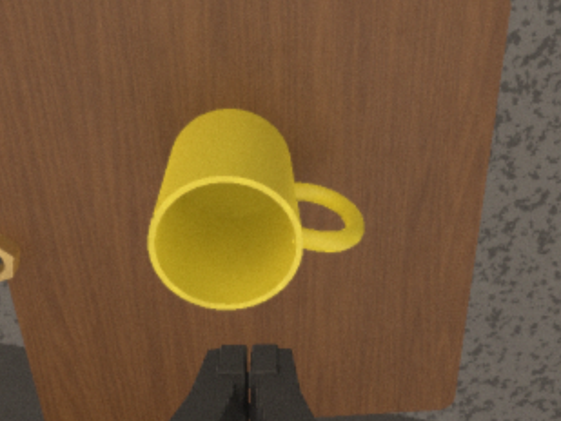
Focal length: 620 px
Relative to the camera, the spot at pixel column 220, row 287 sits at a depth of 31.5 cm.
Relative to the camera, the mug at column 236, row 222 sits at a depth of 37.7 cm.
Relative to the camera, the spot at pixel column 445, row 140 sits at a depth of 36.9 cm.
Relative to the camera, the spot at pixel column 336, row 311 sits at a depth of 42.3 cm.
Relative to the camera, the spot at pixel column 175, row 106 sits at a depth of 35.2 cm.
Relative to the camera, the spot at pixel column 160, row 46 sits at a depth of 33.7 cm.
